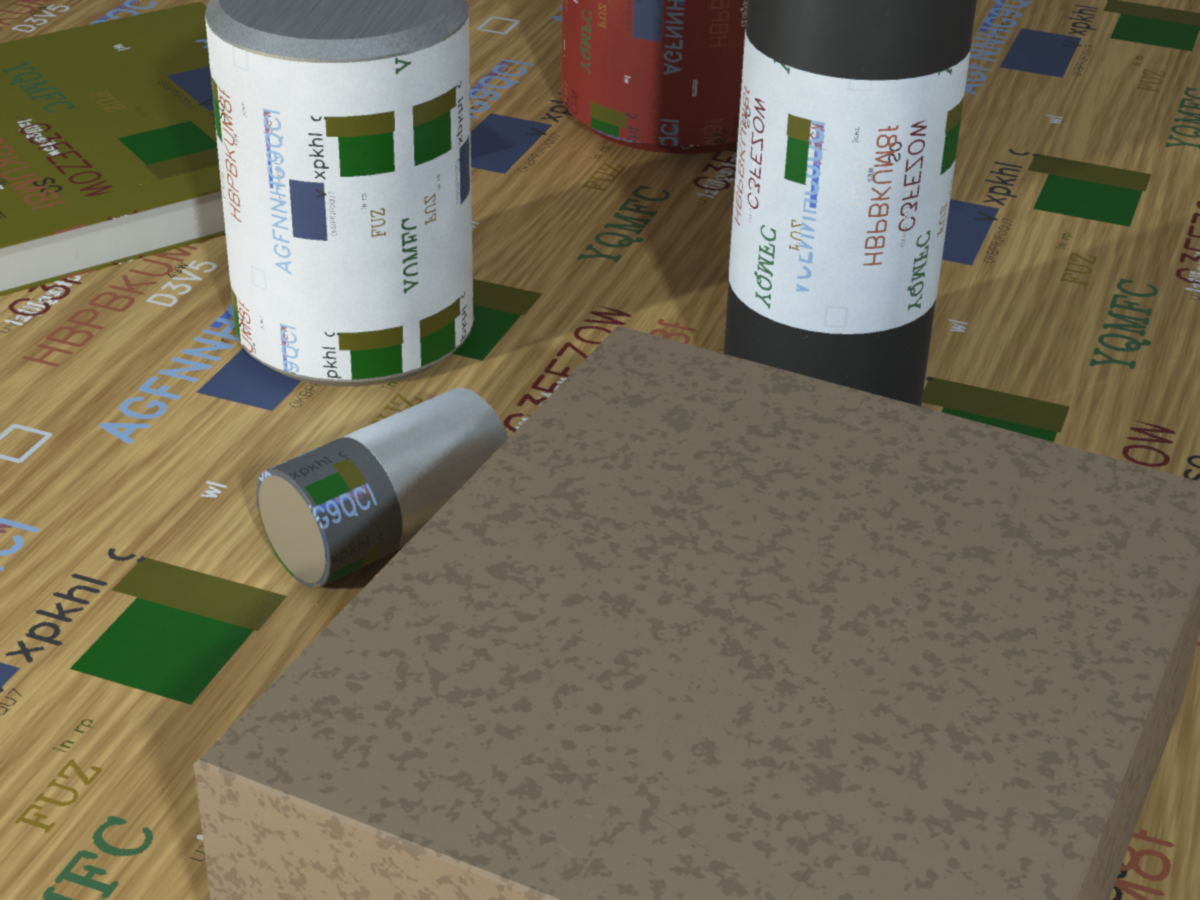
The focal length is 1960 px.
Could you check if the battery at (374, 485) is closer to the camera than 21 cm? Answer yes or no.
no

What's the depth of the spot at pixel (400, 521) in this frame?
around 50.3 cm

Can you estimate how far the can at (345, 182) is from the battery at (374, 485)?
around 9.8 cm

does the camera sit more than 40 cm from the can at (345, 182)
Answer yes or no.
yes

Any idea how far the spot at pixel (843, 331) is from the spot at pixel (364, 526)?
around 14.5 cm

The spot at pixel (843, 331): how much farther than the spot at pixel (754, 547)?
around 12.2 cm

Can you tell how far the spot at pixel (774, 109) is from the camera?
around 51.6 cm

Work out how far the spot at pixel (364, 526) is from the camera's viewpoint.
around 49.6 cm

